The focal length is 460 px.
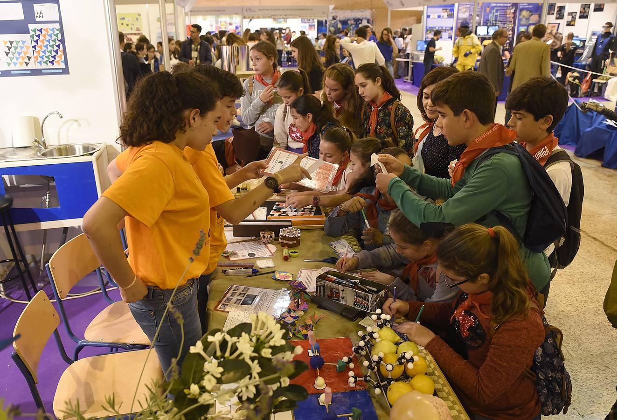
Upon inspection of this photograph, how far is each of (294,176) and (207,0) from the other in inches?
745

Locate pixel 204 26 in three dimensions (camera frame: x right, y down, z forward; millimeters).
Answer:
(-3271, -5731, 14555)

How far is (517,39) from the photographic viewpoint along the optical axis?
11344mm

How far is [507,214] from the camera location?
1.81 metres

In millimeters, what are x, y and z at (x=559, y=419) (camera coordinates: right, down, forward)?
(1284, 1069, 2375)

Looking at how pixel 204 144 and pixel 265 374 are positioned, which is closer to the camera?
pixel 265 374

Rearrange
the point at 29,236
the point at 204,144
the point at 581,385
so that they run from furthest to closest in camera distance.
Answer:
the point at 29,236
the point at 581,385
the point at 204,144

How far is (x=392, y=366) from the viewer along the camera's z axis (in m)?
1.49

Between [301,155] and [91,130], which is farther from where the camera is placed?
[91,130]

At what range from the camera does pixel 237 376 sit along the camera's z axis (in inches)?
32.2

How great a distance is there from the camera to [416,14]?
1944 cm

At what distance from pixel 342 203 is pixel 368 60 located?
6.51 metres

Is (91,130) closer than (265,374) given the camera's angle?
No

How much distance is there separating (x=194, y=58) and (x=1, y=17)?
6268 mm

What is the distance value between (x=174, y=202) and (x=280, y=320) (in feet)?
2.06

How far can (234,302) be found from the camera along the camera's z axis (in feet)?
6.50

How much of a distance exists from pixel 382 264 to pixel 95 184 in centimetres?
244

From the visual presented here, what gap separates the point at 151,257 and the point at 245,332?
30.4 inches

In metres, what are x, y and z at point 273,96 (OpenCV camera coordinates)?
(-0.33, -1.06, 4.34)

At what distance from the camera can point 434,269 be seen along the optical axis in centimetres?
212

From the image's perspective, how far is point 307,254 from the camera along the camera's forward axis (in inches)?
97.1

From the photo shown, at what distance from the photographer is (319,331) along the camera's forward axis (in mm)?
1795

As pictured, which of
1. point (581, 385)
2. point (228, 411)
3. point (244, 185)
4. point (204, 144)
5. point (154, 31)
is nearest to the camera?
point (228, 411)
